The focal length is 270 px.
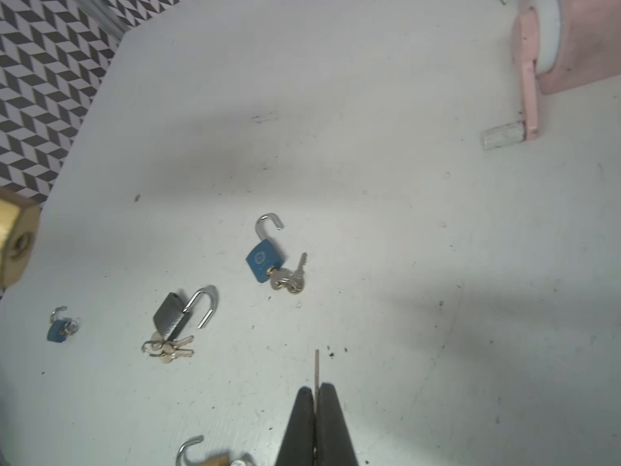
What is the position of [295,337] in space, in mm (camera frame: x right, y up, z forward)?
(-10, -69, 184)

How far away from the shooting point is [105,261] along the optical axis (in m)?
0.345

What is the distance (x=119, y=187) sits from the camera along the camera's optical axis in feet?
1.301

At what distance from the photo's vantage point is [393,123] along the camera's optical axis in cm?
20.6

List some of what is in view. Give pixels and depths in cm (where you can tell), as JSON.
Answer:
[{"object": "pink box", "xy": [586, 43], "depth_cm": 13.0}, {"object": "key", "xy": [317, 367]}]

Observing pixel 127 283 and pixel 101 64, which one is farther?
pixel 101 64

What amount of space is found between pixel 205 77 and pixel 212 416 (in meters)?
0.379

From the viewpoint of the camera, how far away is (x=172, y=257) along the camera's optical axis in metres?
0.282

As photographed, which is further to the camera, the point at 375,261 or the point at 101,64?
the point at 101,64

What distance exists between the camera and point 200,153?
1.052 ft

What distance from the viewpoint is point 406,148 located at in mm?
193

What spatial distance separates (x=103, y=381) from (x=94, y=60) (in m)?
0.695

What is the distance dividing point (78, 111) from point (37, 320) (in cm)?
45.5

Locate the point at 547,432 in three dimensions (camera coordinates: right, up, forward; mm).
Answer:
(103, -81, 113)

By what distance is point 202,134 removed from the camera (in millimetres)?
333

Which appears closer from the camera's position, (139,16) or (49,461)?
(49,461)

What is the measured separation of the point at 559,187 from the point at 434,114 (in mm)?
85

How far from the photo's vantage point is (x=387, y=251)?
0.174 metres
